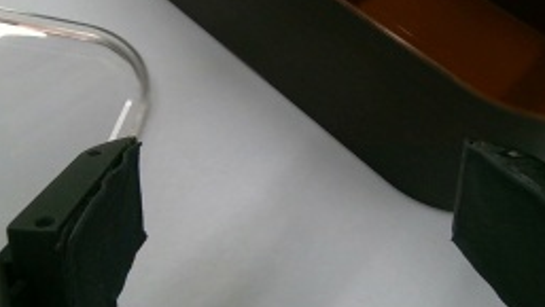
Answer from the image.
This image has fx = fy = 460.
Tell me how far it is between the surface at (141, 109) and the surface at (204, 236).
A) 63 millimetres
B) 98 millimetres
A
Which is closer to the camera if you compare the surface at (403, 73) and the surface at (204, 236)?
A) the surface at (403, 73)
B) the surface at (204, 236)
A
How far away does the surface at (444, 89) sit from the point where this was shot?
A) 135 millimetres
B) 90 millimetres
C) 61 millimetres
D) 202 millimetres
A
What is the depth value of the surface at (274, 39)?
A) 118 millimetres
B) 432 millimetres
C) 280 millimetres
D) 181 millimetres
D
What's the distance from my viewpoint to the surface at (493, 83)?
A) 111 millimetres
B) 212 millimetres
B
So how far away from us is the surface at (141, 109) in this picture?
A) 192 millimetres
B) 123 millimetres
A
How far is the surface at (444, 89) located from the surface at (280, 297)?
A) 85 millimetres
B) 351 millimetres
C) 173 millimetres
A
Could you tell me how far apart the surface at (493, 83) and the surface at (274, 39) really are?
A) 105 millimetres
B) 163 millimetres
A
